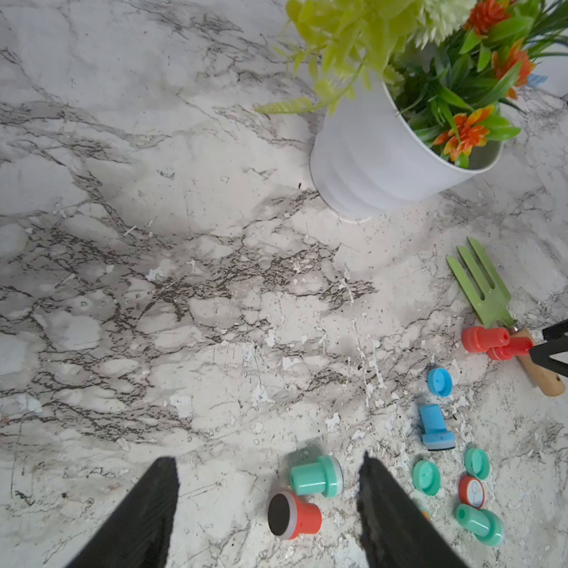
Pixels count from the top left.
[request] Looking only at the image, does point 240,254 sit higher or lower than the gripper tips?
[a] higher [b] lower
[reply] a
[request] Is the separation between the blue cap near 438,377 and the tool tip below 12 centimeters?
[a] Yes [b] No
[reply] b
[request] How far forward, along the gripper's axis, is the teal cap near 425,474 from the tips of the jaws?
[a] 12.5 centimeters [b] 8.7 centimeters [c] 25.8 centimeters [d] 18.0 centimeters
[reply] a
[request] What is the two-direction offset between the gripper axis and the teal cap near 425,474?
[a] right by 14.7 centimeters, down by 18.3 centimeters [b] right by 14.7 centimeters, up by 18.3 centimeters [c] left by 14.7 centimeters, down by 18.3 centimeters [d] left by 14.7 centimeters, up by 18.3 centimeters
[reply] a
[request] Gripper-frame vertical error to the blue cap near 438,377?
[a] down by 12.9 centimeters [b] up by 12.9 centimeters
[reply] a
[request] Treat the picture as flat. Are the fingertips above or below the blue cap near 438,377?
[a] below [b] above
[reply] a
